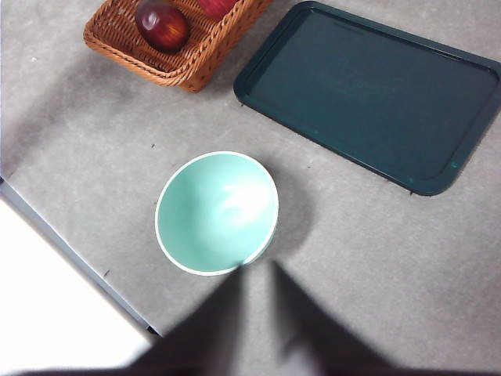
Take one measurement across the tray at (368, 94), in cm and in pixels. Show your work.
Real span ≈ 27.1 cm
Edges: (271, 33), (482, 140)
Span in pixels = √((482 − 271)² + (140 − 33)²) = 237 px
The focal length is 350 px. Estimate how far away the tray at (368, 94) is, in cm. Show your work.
Distance from the camera = focal length × real span ÷ span in pixels = 350 × 27.1 ÷ 237 = 40.0 cm
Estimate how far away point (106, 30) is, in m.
0.47
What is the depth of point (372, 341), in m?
0.30
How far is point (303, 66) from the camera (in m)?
0.42
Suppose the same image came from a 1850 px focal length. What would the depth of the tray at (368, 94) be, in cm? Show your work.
Distance from the camera = focal length × real span ÷ span in pixels = 1850 × 27.1 ÷ 237 = 211.5 cm
